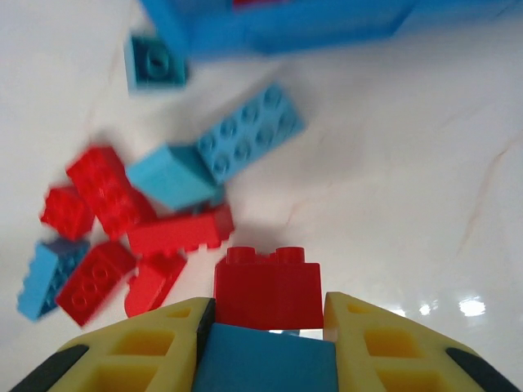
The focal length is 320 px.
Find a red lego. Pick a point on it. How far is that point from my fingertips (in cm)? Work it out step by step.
Where the fingertips would meet: pixel (264, 310), depth ≈ 9.4 cm
Red lego: pixel (264, 291), depth ≈ 8.9 cm
Forward = object depth − fingertip depth = 8.9 − 9.4 = -0.5 cm
Right of the fingertips ≈ 0.0 cm
Down from the fingertips ≈ -0.7 cm
Total distance = √(forward² + right² + down²) = √((-0.5)² + 0.0² + (-0.7)²) = 0.9 cm
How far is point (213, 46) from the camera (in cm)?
15.6
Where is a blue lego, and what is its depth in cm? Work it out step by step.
Pixel: (57, 257)
Edges: (24, 315), (66, 239)
Size in the image = √((66 − 24)² + (315 − 239)²) = 87 px
True size ≈ 6.6 cm
Distance from the camera = focal length × true size / size in the image = 320 × 6.6 / 87 = 24.3 cm
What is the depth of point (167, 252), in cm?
20.9
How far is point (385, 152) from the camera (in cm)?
19.5
